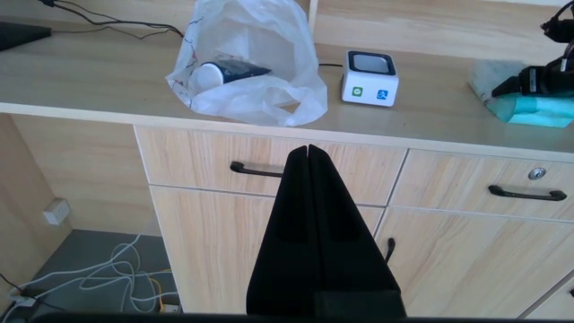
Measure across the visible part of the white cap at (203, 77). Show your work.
Actual span ≈ 5.6 cm
Edges: (189, 83), (220, 71)
Span in the image = √((220 - 189)² + (83 - 71)²) = 33 px
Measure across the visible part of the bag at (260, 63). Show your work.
Actual span ≈ 24.3 cm
Edges: (176, 63), (317, 63)
Span in the image = 317 - 176 = 141 px
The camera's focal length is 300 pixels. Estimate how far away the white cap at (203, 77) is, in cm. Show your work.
Distance = focal length × actual span / span in the image = 300 × 5.6 / 33 = 50.9 cm
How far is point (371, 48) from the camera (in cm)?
83.8
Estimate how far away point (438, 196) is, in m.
0.544
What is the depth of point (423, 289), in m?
0.723
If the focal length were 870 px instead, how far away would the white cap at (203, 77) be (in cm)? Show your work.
Distance = focal length × actual span / span in the image = 870 × 5.6 / 33 = 147.6 cm
